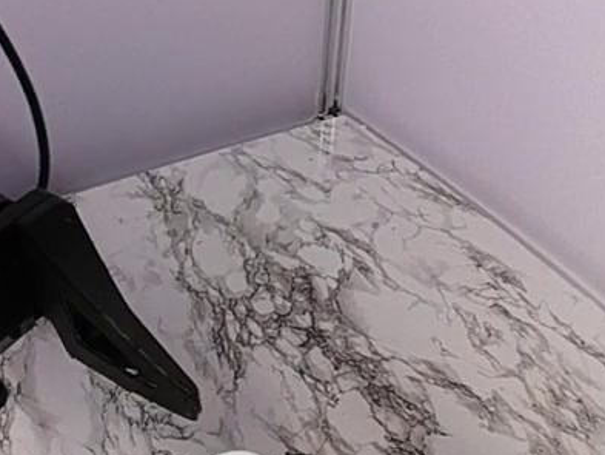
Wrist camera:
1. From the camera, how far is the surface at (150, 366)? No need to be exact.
The surface at (150, 366) sits about 15 cm away.
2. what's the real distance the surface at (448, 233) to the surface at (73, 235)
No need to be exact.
roughly 57 cm
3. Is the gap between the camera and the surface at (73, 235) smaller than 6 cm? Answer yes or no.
No.
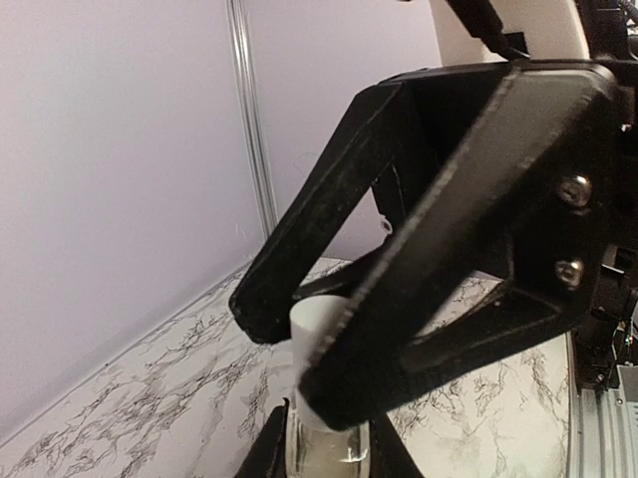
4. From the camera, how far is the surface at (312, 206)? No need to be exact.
The surface at (312, 206) sits about 8 cm away.
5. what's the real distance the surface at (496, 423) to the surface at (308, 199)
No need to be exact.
roughly 40 cm
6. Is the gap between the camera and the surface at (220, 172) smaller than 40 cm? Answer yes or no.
No.
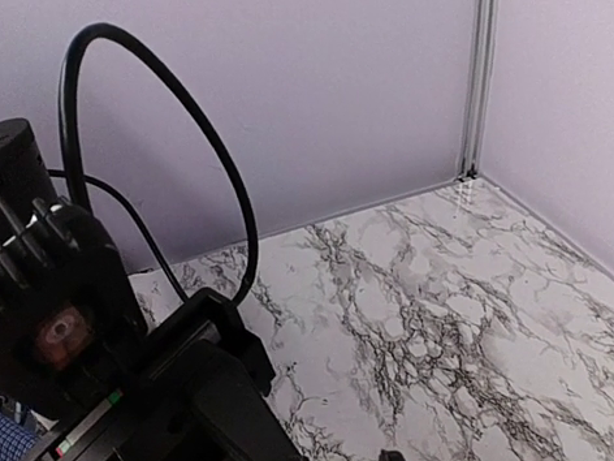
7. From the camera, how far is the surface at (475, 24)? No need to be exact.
The surface at (475, 24) sits about 72 cm away.
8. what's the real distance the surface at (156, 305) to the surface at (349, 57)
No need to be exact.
roughly 47 cm
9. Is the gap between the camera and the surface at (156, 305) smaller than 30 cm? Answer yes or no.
No.
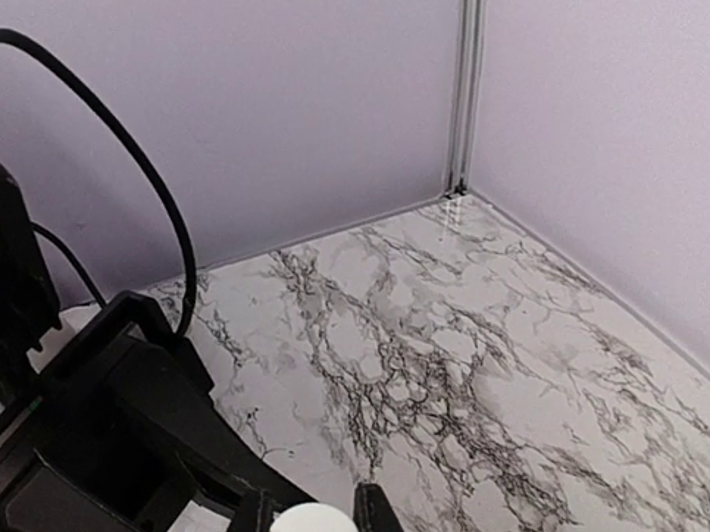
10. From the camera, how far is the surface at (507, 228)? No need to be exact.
The surface at (507, 228) sits about 77 cm away.
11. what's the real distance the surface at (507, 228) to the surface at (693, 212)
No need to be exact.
roughly 30 cm
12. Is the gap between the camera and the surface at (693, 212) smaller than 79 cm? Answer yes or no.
Yes.
